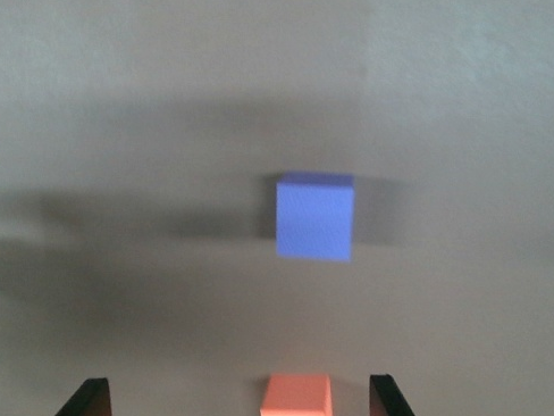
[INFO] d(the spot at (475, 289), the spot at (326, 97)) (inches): 8.7
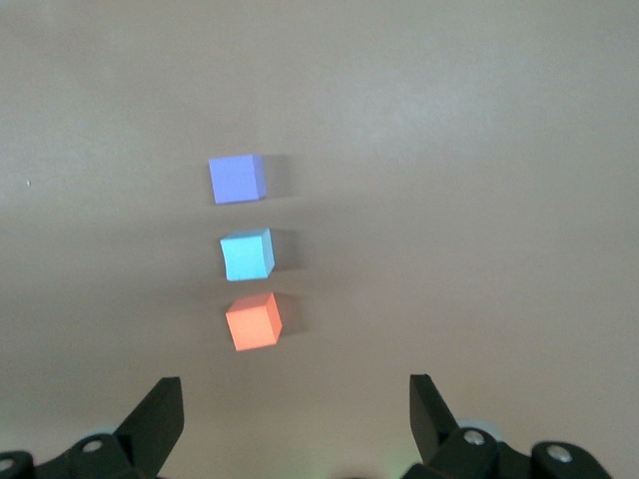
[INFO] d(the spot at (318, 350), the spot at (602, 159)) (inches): 20.1
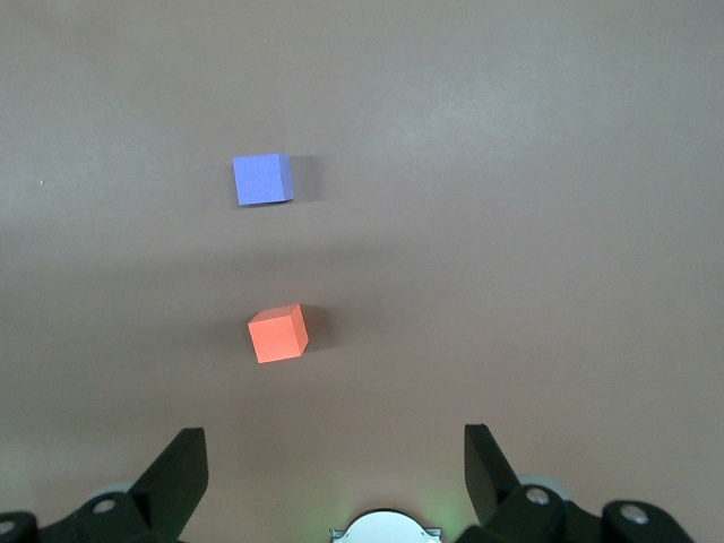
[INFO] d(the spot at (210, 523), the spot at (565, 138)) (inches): 32.6
